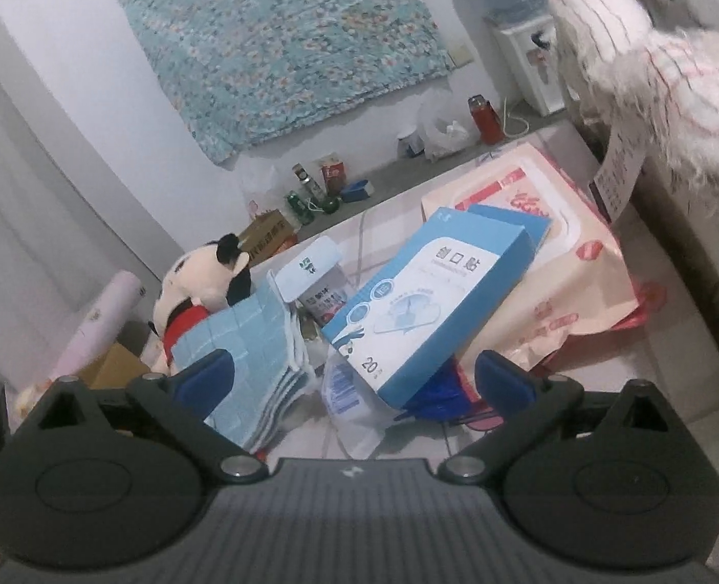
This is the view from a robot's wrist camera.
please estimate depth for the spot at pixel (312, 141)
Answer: 5.1 feet
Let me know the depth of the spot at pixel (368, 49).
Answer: 4.2 feet
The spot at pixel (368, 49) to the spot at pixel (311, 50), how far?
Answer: 0.8 feet
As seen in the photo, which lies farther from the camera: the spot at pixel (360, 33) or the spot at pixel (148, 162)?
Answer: The spot at pixel (148, 162)
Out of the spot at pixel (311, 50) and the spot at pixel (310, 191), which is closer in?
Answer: The spot at pixel (311, 50)
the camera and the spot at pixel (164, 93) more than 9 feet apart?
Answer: No
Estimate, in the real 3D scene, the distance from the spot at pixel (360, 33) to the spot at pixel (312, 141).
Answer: 1.7 feet
